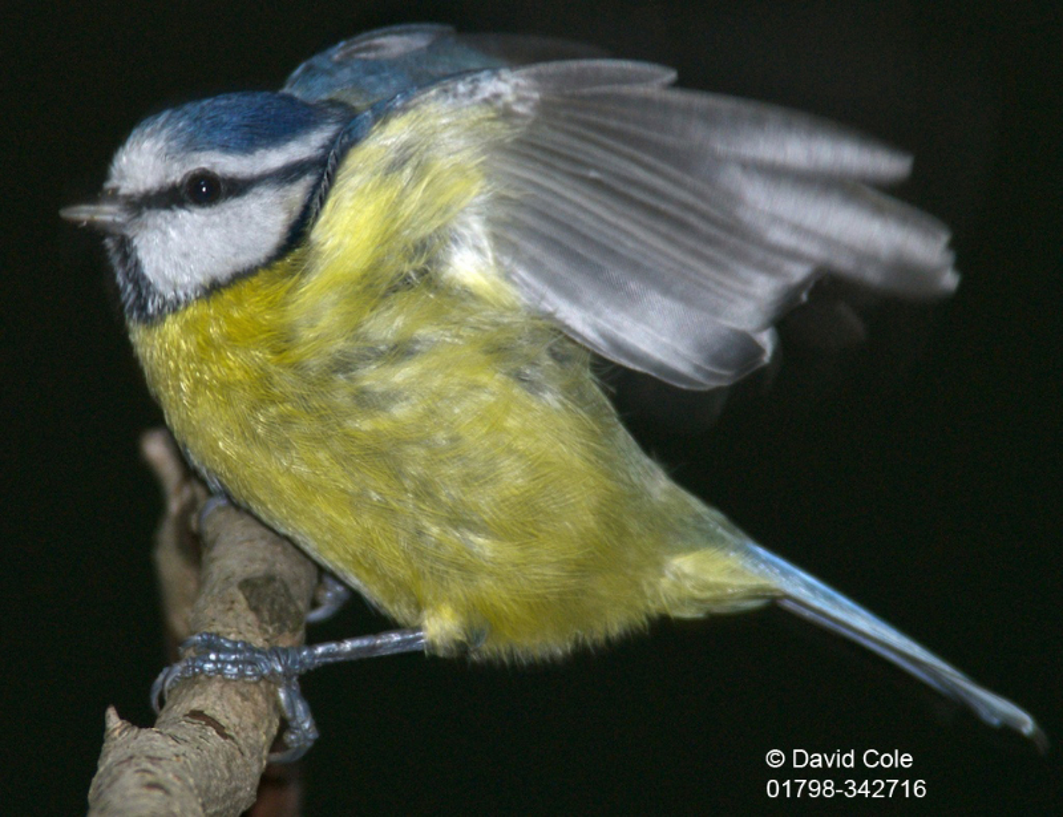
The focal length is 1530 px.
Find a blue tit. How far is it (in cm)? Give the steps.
Location: (483, 324)
Opposite edges: (64, 211), (1034, 723)
Apparent span = sqrt((1034 - 64)^2 + (723 - 211)^2) = 1097 px
True span ≈ 11.5 cm
Depth = focal length * true span / apparent span = 1530 * 11.5 / 1097 = 16.0 cm
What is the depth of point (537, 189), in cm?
15.5
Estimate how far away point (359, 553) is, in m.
0.165
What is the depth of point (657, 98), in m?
0.148
